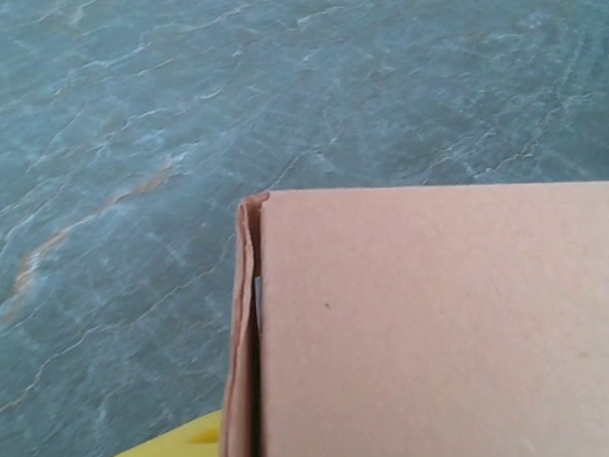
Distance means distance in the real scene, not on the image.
measured distance the point at (x=106, y=307) to the point at (x=534, y=201): 14 centimetres
the point at (x=542, y=59) depth (from camera): 29 centimetres
the point at (x=256, y=83) camera range: 27 centimetres
farther from lens, the point at (x=34, y=151) or the point at (x=534, y=201): The point at (x=34, y=151)
the point at (x=22, y=89) z distance from camera: 25 centimetres
the point at (x=34, y=151) / the point at (x=256, y=83) distance: 11 centimetres
foreground pick, the point at (x=106, y=307) vs the point at (x=525, y=80): The point at (x=106, y=307)
